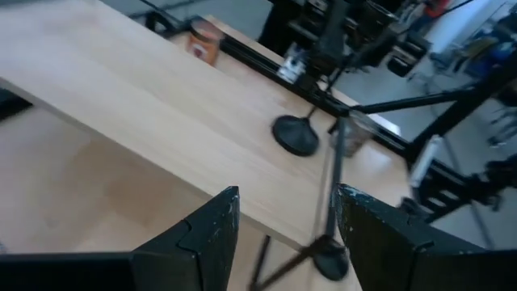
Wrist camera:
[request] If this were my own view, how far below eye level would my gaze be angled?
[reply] roughly 38 degrees
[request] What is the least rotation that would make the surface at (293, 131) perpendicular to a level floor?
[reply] roughly 72 degrees
